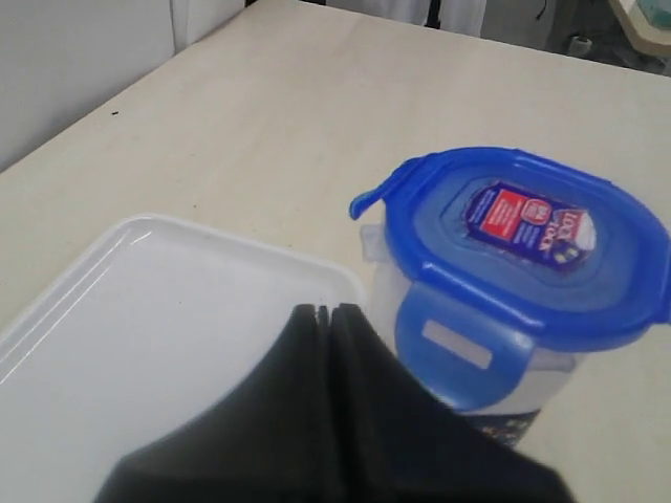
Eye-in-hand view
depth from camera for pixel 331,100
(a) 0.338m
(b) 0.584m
(b) 0.584m

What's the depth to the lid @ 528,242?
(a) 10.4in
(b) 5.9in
(b) 5.9in

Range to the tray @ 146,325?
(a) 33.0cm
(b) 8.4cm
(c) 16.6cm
(a) 33.0cm

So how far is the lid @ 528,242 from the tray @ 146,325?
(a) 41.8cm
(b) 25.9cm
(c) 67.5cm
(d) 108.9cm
(b) 25.9cm

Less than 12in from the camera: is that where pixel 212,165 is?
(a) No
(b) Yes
(a) No

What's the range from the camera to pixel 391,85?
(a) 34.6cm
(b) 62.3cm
(b) 62.3cm

